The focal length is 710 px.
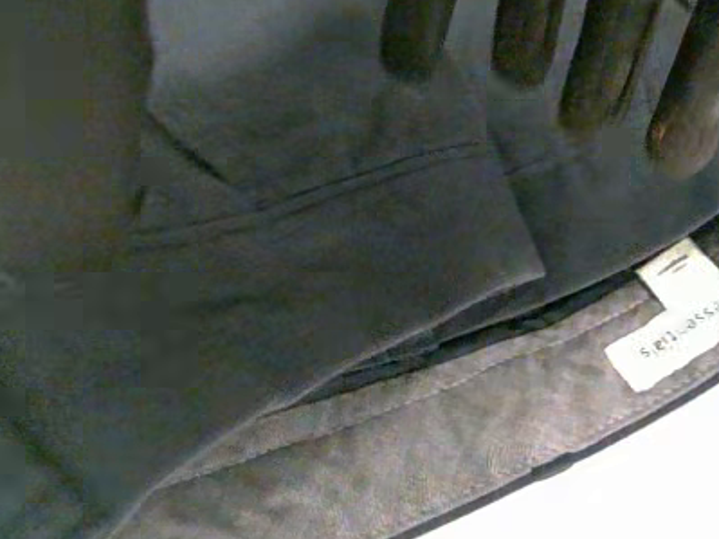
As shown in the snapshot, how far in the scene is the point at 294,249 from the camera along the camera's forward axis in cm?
20.7

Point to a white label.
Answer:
(718, 325)

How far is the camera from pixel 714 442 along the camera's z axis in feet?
0.822

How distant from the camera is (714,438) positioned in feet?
0.824

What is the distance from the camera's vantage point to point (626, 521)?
22.3cm
